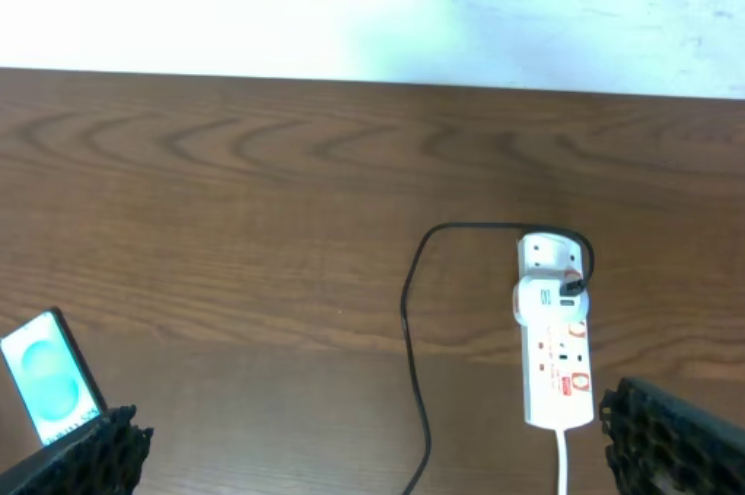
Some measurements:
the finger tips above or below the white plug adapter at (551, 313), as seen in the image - below
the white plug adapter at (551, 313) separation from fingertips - 17 inches
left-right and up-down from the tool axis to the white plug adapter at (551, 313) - right: 8 inches and down: 7 inches
